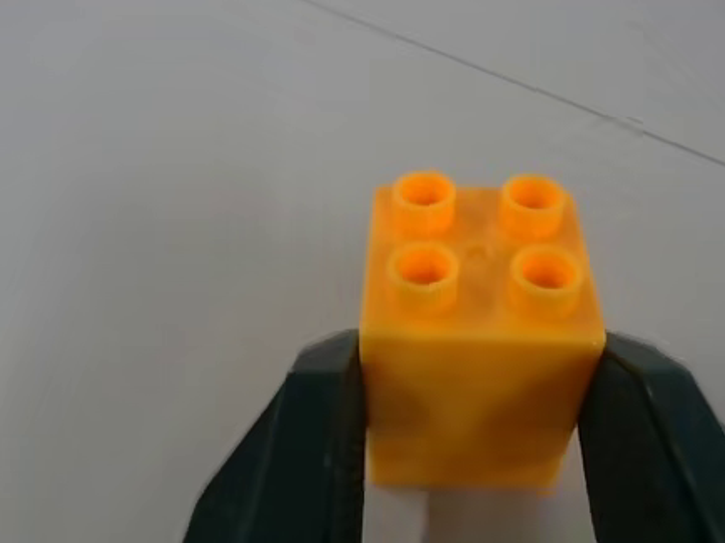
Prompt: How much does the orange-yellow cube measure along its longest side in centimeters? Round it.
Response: Maybe 5 centimeters.

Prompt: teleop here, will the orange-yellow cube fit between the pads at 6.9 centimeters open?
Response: Yes

